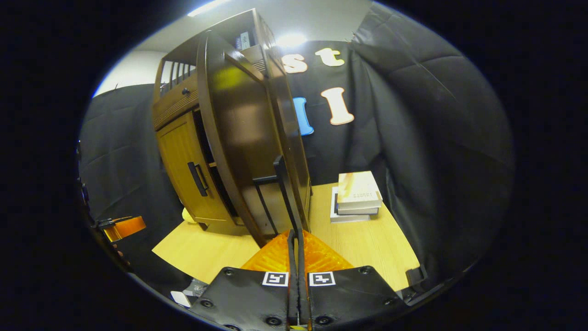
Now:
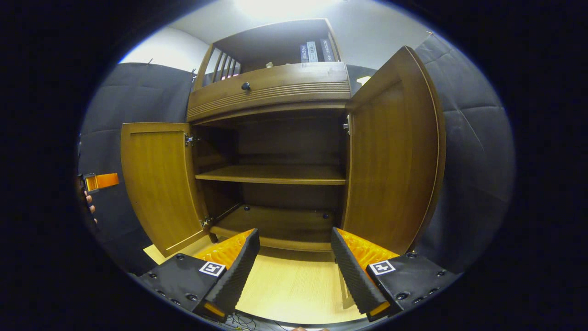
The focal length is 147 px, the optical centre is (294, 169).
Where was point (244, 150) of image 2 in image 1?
hidden
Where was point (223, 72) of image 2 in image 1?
[178, 79]
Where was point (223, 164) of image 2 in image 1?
hidden
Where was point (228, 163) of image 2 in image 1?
hidden
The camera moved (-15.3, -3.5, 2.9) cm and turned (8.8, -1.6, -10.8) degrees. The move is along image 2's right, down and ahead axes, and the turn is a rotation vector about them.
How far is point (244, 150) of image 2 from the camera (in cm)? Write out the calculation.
In image 1: hidden, so can't triangulate
Depth ≈ 77.6 cm
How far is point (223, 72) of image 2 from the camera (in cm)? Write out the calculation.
In image 1: (178, 79)
Lens distortion: too large to triangulate
Depth ≈ 54.2 cm
